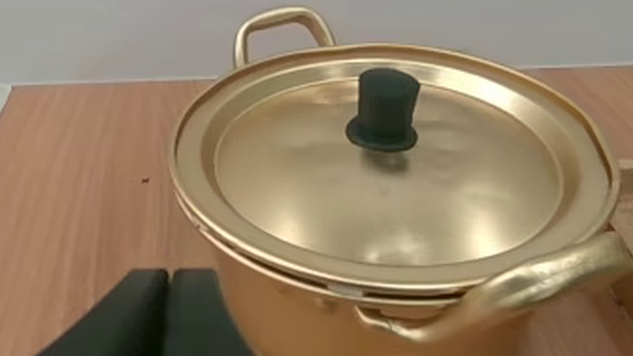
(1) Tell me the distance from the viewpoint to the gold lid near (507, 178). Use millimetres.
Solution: 270
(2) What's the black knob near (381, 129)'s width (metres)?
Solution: 0.020
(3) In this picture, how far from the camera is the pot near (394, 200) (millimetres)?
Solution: 257
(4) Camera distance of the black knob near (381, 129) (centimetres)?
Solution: 27.7
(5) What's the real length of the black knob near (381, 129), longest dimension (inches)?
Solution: 1.2
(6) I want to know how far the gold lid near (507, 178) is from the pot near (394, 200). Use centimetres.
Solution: 4.7
